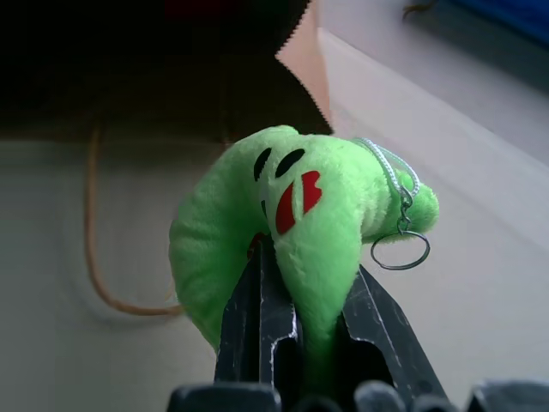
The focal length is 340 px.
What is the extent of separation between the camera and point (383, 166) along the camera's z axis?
81 millimetres

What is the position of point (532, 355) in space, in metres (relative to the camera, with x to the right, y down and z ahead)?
(0.129, 0.074, 0.165)

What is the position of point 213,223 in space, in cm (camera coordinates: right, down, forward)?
(-1.8, 0.6, 10.7)

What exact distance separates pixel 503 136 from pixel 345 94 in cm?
10.6

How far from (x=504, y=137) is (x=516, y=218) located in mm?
57

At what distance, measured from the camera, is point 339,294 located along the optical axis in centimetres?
6.2

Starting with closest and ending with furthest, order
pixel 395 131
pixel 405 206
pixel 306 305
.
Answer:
pixel 306 305 < pixel 405 206 < pixel 395 131

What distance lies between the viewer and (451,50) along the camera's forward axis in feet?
0.827

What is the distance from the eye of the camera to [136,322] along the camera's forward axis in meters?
0.164

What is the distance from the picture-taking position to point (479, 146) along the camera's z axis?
0.215m

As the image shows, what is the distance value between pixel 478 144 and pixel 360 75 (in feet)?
0.299

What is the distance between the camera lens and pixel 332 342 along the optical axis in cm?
6.1

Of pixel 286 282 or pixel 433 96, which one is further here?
pixel 433 96

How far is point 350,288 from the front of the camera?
0.064 metres

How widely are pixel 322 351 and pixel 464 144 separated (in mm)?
203

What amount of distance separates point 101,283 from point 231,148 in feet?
0.376

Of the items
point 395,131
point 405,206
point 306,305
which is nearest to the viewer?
point 306,305

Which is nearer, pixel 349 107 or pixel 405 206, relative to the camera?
pixel 405 206

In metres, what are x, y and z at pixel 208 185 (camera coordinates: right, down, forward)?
(-0.021, -0.007, 0.110)

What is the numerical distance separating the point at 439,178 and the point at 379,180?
0.148 meters

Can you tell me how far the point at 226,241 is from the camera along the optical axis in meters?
0.107

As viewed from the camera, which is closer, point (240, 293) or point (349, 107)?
point (240, 293)

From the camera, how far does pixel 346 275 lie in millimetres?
63
